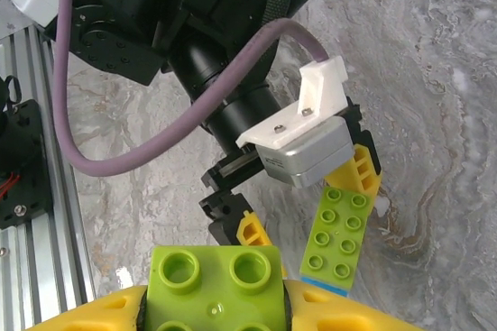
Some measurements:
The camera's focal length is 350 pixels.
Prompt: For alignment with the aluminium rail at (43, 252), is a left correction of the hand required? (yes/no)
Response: yes

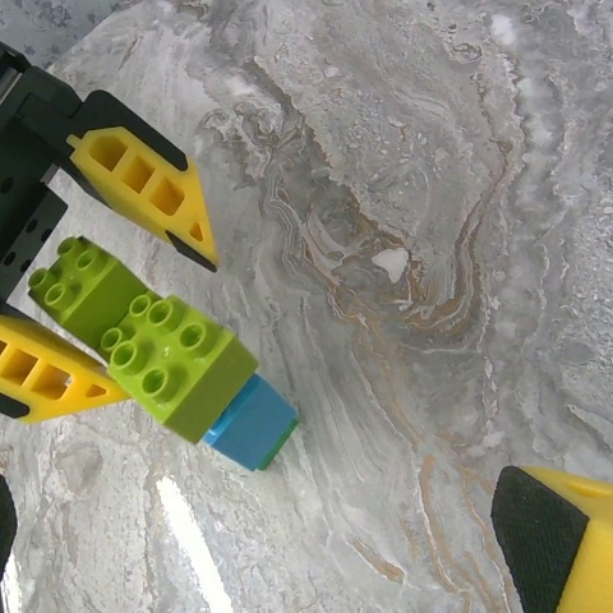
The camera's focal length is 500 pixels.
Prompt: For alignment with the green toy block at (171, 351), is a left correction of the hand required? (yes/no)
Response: yes

